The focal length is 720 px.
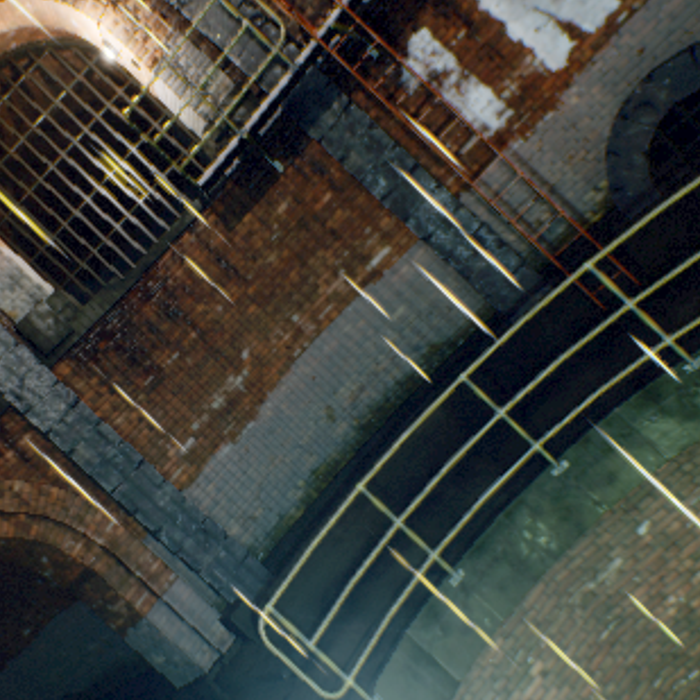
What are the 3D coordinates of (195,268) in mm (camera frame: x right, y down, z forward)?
(-2254, -1155, 10212)

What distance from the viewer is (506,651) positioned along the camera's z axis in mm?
7399

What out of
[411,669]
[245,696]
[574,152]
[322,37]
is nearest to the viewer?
[411,669]

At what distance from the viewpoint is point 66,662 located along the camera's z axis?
12.1 meters

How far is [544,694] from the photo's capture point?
24.4 ft

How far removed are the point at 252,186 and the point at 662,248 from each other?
514cm

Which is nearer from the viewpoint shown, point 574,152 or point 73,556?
point 73,556

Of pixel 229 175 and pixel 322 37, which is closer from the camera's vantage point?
pixel 322 37

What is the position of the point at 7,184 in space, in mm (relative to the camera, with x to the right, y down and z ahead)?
(-7864, -3792, 15725)

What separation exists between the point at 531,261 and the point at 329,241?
2.69 metres

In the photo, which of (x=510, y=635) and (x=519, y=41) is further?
(x=519, y=41)

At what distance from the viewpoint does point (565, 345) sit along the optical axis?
9246mm

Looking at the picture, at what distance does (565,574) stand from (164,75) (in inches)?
319

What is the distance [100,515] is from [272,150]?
5497 mm

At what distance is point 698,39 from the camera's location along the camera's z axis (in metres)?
8.90

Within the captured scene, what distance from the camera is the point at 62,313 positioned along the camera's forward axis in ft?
31.4

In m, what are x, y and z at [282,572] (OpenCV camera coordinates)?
(-0.97, 3.04, 9.70)

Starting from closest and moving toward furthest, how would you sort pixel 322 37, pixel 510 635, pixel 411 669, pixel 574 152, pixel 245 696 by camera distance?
pixel 411 669, pixel 510 635, pixel 245 696, pixel 322 37, pixel 574 152

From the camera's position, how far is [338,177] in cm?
1025

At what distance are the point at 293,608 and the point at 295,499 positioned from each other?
1.63 metres

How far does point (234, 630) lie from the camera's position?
909 cm

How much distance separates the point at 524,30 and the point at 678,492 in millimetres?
5567

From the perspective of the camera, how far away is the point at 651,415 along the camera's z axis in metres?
7.19
